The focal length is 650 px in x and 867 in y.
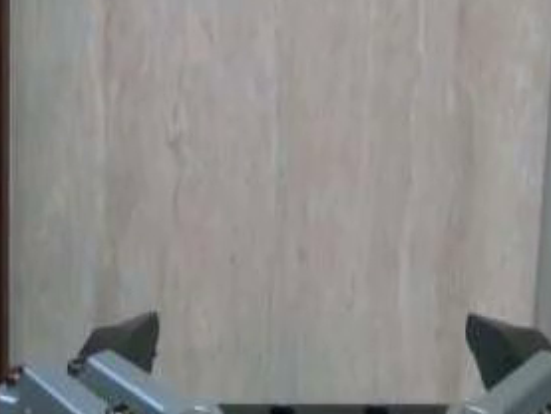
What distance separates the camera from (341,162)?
1.937 ft

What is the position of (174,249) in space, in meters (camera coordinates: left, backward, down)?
(0.091, -0.592, 0.028)

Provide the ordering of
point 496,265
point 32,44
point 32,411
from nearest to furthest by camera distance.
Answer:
point 32,411 → point 32,44 → point 496,265

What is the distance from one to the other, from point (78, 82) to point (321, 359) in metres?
0.291

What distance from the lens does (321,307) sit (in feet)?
2.004

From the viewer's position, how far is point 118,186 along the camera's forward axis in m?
0.578

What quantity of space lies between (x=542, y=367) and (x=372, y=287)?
18.13 inches

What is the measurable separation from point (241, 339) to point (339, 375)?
0.096 m

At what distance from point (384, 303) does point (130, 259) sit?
0.237 meters

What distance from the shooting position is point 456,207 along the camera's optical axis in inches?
23.84

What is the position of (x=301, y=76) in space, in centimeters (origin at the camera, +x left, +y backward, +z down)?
(-2.4, -57.5, -8.8)

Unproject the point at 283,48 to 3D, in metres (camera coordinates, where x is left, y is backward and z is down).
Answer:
(-0.007, -0.570, -0.106)

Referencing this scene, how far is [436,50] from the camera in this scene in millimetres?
580

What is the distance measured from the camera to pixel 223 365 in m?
0.612

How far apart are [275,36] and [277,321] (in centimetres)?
19.6

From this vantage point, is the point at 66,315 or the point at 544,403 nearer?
the point at 544,403

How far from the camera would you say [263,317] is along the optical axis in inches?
23.93

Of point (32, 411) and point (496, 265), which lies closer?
point (32, 411)

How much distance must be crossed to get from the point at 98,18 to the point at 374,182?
270 millimetres

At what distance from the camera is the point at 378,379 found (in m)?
0.626

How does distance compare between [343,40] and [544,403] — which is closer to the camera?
[544,403]

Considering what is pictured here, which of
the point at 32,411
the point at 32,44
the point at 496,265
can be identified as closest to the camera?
the point at 32,411

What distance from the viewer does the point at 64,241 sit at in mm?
583
